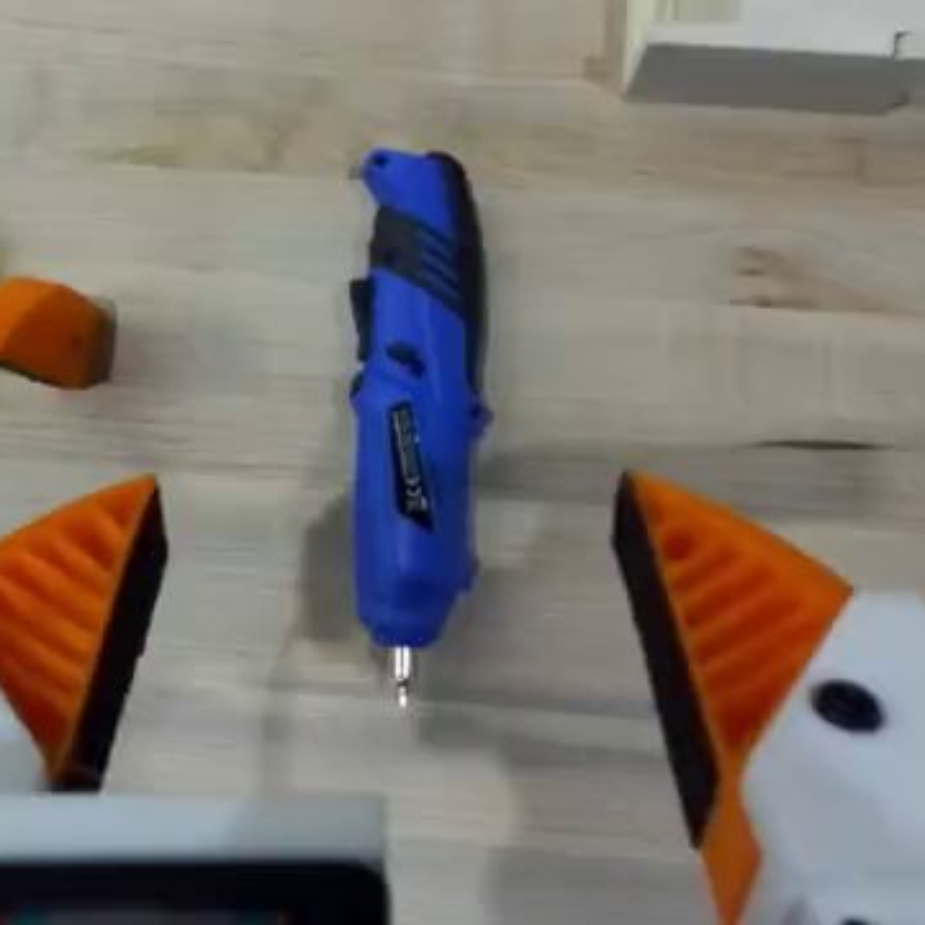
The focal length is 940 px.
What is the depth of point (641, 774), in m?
0.396
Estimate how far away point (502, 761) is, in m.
0.400
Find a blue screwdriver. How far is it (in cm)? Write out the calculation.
Position in the image: (420, 294)
Endpoints: (415, 154), (424, 645)
Span in pixels = √((424 − 415)² + (645 − 154)²) = 491 px
Real span ≈ 19.8 cm
Depth = focal length × real span / span in pixels = 940 × 19.8 / 491 = 37.9 cm
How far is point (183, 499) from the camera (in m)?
0.415
